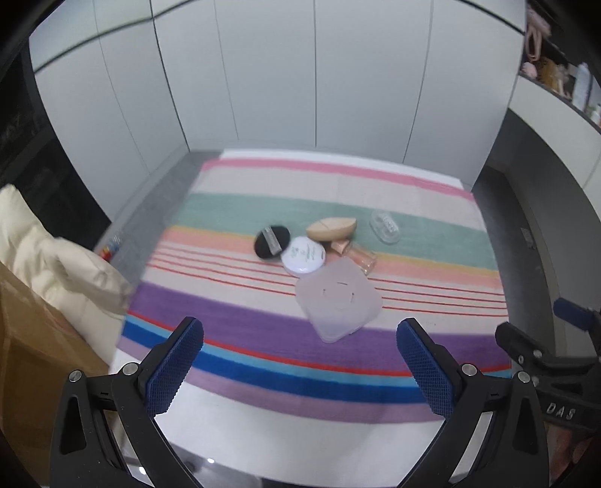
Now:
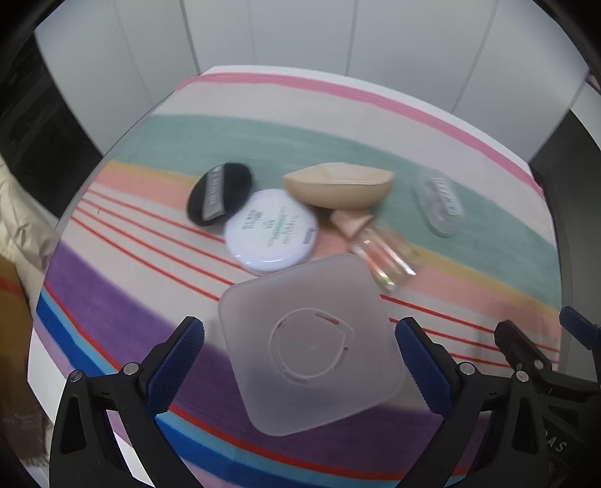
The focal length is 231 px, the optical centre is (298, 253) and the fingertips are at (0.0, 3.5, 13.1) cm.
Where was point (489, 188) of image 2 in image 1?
[422, 209]
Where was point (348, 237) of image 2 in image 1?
[340, 253]
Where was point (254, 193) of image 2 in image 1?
[292, 239]
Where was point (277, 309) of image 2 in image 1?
[320, 285]
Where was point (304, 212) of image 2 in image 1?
[318, 245]
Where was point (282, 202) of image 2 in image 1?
[307, 242]
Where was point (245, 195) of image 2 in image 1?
[288, 241]
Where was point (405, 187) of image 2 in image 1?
[366, 223]
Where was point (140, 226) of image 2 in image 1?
[224, 265]
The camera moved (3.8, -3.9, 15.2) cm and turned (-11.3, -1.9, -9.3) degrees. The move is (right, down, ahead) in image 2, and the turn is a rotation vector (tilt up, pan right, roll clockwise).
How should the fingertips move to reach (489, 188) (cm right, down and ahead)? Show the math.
Same point in image 1: (422, 209)
Lens distortion: too large to triangulate
Estimated depth ~ 17.3 cm
Right of the camera ~ 19.9 cm
Down from the camera ~ -6.8 cm
From the fingertips = (right, down, depth) - fingertips = (19.9, -6.8, 17.3) - (0.0, 3.5, 13.1) = (19.9, -10.3, 4.2) cm
Between the fingers? no
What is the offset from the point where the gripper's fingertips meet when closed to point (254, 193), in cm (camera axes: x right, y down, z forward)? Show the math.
Same point in image 1: (292, 239)
Lens distortion: small
Corrected for the turn = (292, 239) rotated by (11.3, 1.9, 9.3) degrees = (306, 192)
Parallax in x = 306 - 254 = 52 px
Pixels from centre = 306 - 298 = 8 px
Depth = (focal length * move right - pixels from centre * move ahead) / parallax = (231 * 3.8 - 8 * 15.2) / 52 = (877.8 - 121.6) / 52 = 756.2 / 52 = 14.5 cm
Right of the camera ~ -2.9 cm
Down from the camera ~ -3.9 cm
From the fingertips = (right, down, depth) - fingertips = (-2.9, -3.9, 14.5) - (0.0, 3.5, 13.1) = (-2.9, -7.4, 1.4) cm
Between the fingers? no
